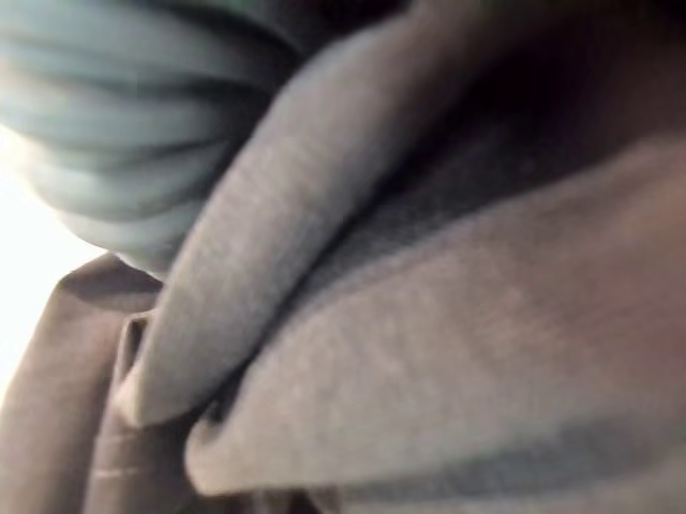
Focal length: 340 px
* **foreground pick, the point at x=287, y=475 vs the point at x=501, y=322:** The point at x=501, y=322.
* **the point at x=164, y=172 depth (from camera):** 3 inches.
* **the point at x=287, y=475 distance from the point at x=236, y=41:** 3 inches.
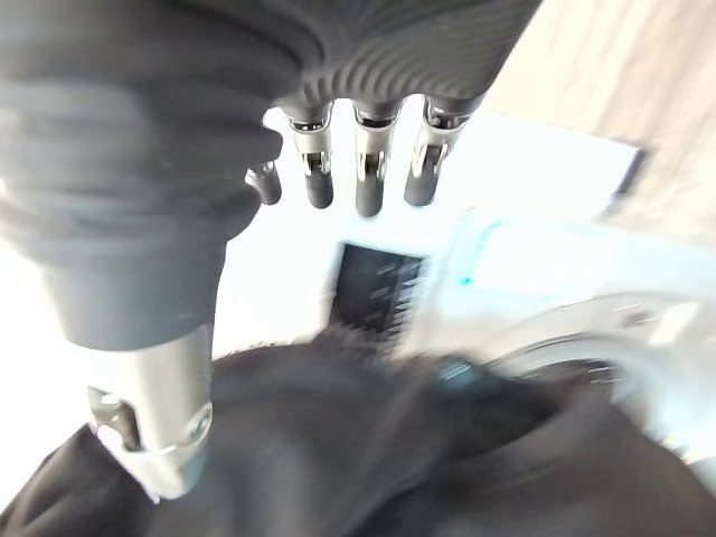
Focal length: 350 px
* **foreground pick, the point at x=681, y=498 vs the point at x=602, y=26:** The point at x=681, y=498.
* **the point at x=537, y=138 depth (from camera):** 12 inches.
* **the point at x=618, y=460 distance from the point at x=537, y=138:** 11 inches.
